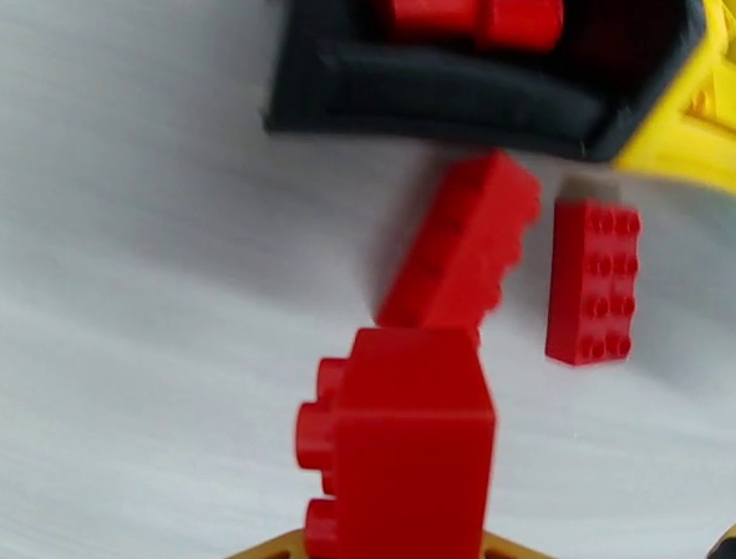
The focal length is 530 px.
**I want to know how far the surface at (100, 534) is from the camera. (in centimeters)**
Somewhere near 14.9cm.

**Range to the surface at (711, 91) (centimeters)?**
18.7cm from the camera.

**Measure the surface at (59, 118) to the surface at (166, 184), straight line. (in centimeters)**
That's roughly 4.3cm.

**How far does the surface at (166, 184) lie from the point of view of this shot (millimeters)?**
I'd say 151mm.

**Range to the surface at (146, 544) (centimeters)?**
I'd say 15.6cm.

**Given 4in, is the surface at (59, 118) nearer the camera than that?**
No

